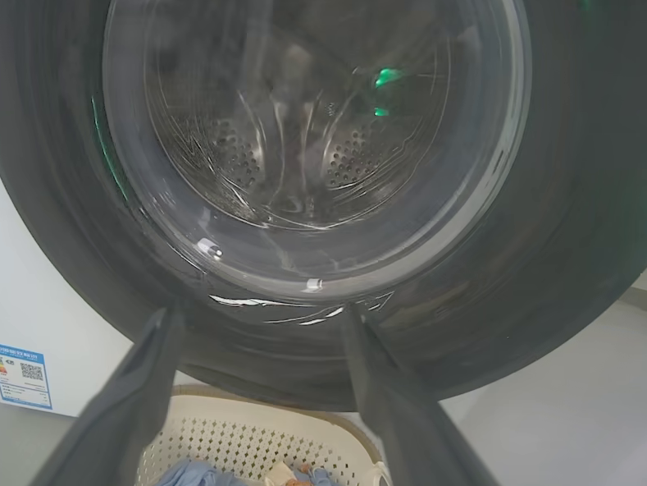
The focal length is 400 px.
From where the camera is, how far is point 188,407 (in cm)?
46.1

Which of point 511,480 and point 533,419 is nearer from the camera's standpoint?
point 511,480

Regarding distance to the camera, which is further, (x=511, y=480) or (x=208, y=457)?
(x=511, y=480)

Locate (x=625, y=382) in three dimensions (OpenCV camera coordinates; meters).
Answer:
(0.731, 0.341, 1.019)

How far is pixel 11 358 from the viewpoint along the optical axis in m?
0.44

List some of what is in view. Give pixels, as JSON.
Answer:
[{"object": "perforated drum", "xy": [273, 147]}]

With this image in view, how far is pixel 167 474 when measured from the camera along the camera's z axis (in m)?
0.43

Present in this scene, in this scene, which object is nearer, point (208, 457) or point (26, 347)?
point (26, 347)

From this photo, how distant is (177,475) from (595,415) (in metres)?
0.87

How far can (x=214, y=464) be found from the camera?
0.51 metres

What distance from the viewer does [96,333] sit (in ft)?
1.39

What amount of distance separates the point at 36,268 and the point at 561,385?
1039 millimetres

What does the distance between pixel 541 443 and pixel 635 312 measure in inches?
35.16

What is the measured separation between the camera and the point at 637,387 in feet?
3.33

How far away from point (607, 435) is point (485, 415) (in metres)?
0.27

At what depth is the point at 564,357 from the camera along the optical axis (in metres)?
1.04

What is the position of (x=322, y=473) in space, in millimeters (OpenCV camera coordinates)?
(1, 288, 485)

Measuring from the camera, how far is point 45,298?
39.8 centimetres
